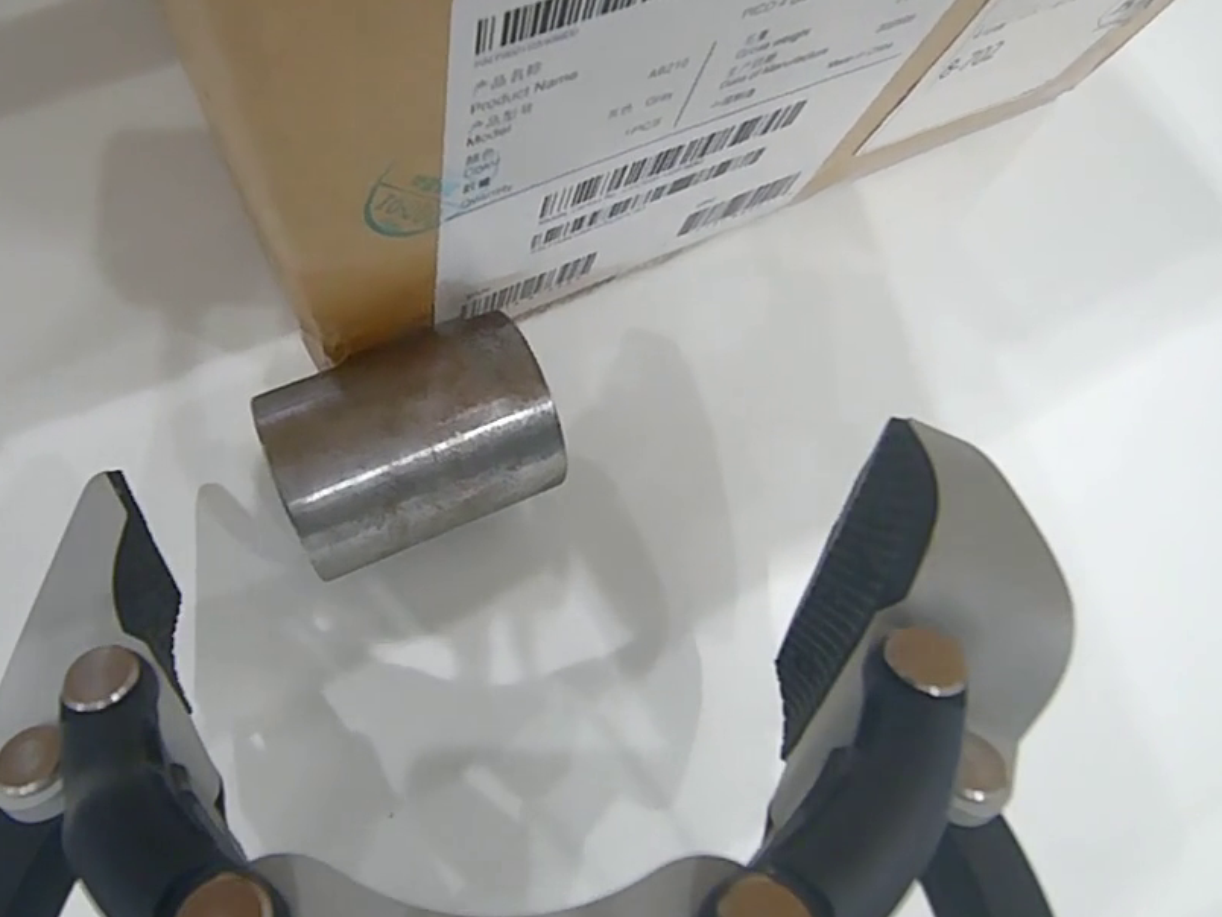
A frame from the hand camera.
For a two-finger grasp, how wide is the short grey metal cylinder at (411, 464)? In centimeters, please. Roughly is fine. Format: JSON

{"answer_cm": 5}

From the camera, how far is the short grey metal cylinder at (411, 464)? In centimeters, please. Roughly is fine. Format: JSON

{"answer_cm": 14}

